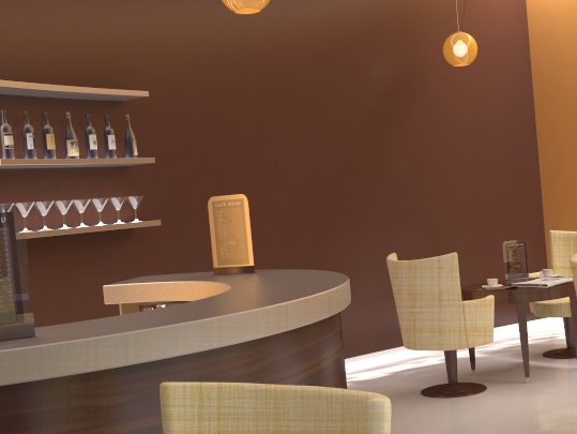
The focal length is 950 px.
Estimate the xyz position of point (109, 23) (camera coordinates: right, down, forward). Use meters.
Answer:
(-1.20, -1.32, 6.63)

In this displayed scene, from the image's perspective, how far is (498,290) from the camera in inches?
267

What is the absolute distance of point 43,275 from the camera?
6047mm

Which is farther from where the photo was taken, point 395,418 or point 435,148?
point 435,148

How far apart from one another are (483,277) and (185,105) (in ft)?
11.2

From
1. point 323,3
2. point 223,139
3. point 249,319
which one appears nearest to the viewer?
point 249,319

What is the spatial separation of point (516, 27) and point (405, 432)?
16.0ft

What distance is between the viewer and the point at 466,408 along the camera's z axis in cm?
614

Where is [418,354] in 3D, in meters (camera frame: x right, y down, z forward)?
(1.16, 1.23, 8.44)

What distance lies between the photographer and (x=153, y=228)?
6.81 m

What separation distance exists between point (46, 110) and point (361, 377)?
10.5ft

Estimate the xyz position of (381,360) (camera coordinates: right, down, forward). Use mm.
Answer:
(819, 1263, 8303)

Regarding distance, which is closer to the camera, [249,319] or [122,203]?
[249,319]

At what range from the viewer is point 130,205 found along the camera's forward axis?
21.9ft

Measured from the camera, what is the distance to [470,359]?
7217 mm

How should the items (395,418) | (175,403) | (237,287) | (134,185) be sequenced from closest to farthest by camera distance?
(175,403)
(237,287)
(395,418)
(134,185)

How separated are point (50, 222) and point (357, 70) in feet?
10.5

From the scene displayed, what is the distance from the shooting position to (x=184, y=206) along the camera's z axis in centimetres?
703

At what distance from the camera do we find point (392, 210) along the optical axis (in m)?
8.32

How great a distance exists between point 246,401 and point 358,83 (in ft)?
19.8

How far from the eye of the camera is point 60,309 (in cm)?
614

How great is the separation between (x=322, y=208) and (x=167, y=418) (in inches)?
219

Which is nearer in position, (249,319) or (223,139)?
(249,319)
